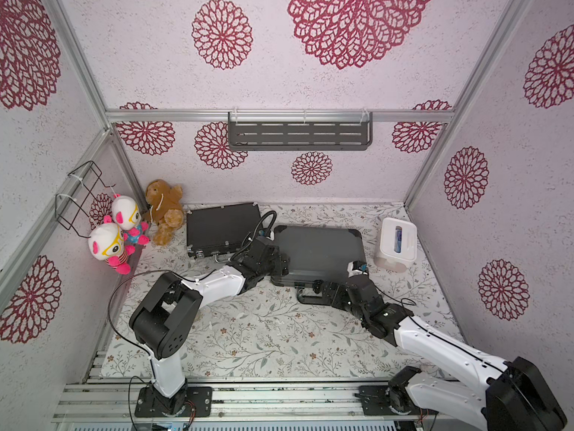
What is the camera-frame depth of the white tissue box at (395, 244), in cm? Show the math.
True size: about 21.2 cm
Opposite edges: (395, 217), (395, 272)
Size in the image = 272 - 217 = 55 px
Focal length: about 280 px
Distance from the camera = focal length * true size / size in the image = 280 * 21.2 / 55 = 107.9 cm
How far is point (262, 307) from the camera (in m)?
0.935
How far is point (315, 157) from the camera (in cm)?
111.4
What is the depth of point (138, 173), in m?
1.151
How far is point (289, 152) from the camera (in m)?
1.094
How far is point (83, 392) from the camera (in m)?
0.782
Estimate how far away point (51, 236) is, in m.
0.690
